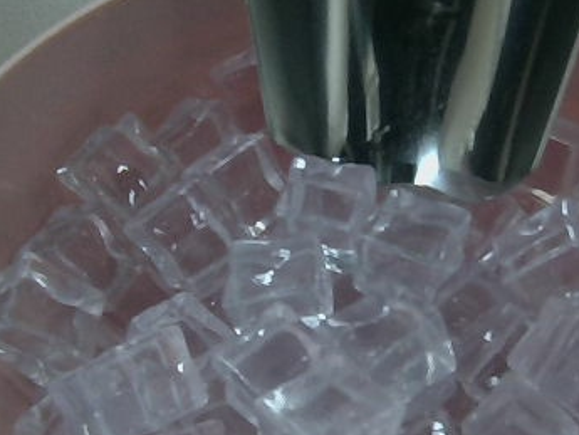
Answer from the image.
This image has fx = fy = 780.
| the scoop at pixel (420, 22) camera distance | 0.119 m. |
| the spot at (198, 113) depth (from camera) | 0.253 m. |
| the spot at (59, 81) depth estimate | 0.238 m. |
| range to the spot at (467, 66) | 0.123 m. |
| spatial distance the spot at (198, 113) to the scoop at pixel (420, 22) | 0.142 m. |
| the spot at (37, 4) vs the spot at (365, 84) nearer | The spot at (365, 84). |
